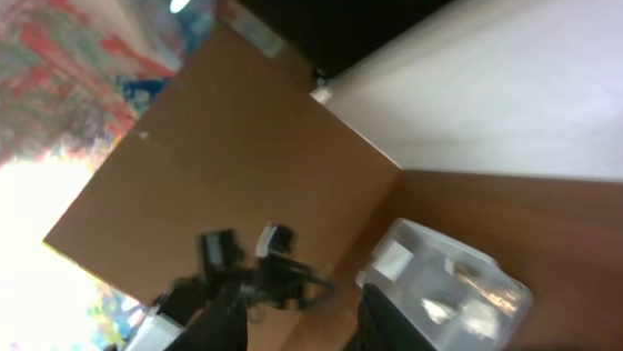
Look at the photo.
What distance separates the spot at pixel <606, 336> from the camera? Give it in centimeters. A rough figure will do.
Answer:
It's about 49 centimeters away.
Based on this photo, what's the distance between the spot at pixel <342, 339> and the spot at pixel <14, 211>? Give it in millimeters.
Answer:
About 2252 millimeters.
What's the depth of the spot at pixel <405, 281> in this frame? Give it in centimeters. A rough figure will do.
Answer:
I'd say 85 centimeters.
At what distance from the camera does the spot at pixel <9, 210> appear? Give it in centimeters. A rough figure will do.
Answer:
About 211 centimeters from the camera.
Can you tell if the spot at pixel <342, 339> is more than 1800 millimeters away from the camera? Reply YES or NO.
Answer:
NO
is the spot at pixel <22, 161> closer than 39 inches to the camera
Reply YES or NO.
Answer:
NO
